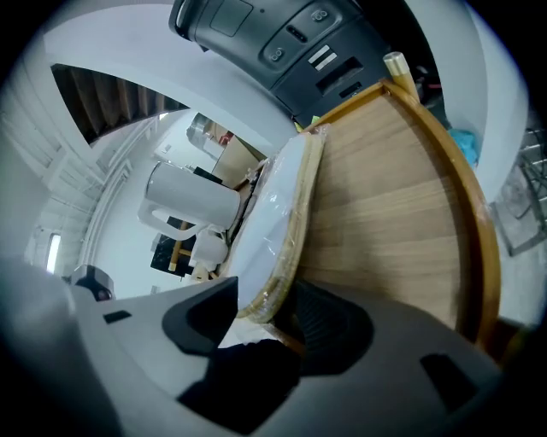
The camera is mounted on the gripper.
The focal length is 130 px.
camera-to-point at (x=369, y=278) distance - 75 millimetres
sensor-to-point at (x=229, y=230) distance - 381 millimetres
more remote of the point at (x=184, y=138) and the point at (x=251, y=119) - the point at (x=184, y=138)
